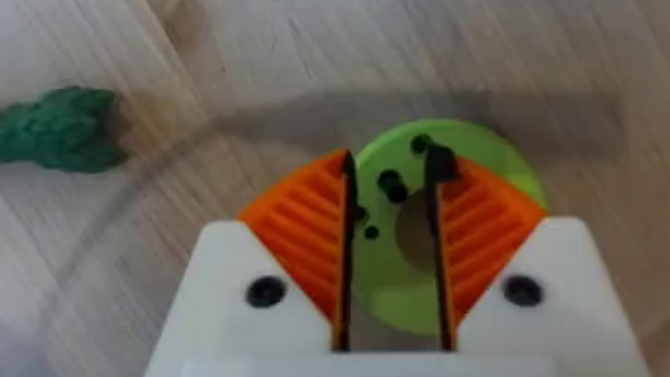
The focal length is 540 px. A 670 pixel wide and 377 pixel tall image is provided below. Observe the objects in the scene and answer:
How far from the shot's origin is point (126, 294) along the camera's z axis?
240 millimetres

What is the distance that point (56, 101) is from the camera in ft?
0.69

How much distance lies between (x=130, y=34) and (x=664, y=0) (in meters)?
0.23

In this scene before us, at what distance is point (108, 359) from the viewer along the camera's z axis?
0.24 metres

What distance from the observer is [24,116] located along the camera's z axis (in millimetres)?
209

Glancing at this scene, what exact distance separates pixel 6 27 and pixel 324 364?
0.21m

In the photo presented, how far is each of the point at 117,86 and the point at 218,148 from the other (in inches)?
1.90

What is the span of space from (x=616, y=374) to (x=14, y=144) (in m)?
0.21

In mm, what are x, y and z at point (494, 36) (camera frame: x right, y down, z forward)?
(70, -67, 230)

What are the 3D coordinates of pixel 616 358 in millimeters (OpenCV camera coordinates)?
(52, 32, 98)

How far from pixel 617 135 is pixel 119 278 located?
8.92 inches

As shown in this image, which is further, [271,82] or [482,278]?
[271,82]

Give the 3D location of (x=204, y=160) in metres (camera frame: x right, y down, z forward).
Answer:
(-0.055, -0.012, 0.235)

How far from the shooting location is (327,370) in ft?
0.33

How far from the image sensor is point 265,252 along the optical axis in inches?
5.16

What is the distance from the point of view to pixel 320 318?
0.367 ft

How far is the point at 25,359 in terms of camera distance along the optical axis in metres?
0.24

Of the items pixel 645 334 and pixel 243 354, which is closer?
pixel 243 354

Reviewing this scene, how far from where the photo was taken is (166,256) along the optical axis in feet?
0.78

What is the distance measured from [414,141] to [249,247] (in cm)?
10.8
